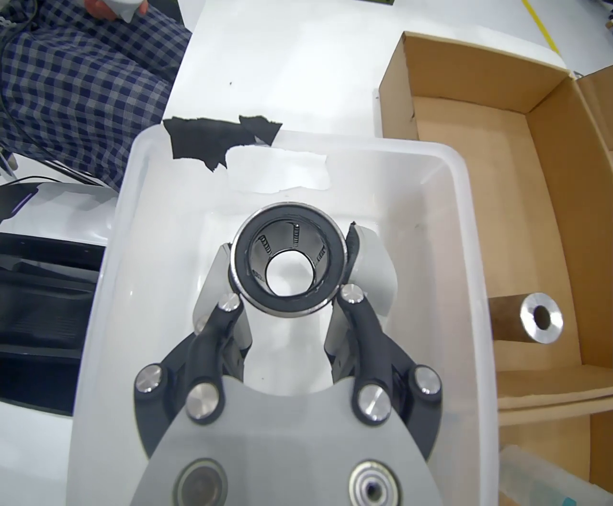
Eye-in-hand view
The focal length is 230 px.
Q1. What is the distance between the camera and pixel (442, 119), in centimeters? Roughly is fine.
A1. 26 cm

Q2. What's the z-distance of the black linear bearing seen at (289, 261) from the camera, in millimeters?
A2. 210 mm

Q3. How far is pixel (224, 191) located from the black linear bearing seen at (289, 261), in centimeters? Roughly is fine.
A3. 8 cm

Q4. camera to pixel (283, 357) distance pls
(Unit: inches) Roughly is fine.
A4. 7 in

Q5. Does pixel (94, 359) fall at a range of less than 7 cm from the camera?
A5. No

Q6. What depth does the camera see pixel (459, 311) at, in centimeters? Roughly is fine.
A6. 12 cm

